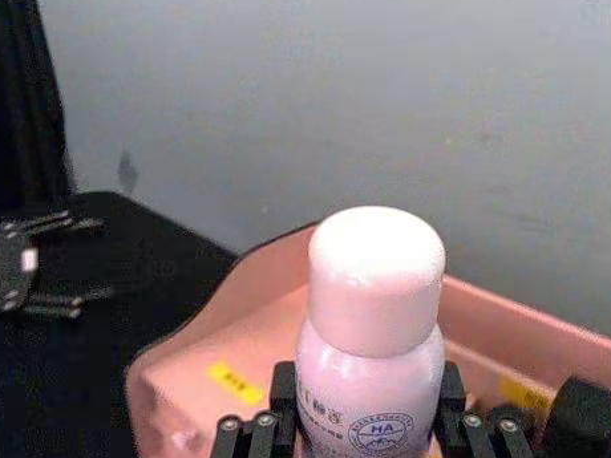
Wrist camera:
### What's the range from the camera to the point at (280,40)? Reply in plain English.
The point at (280,40) sits 538 mm from the camera.

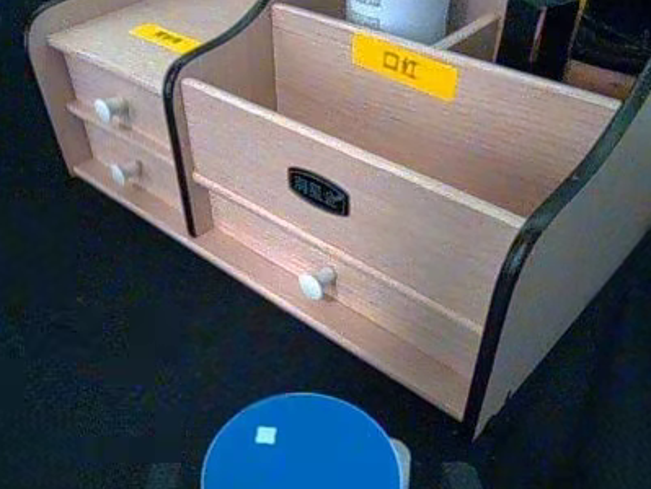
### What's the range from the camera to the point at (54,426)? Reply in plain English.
The point at (54,426) sits 243 mm from the camera.

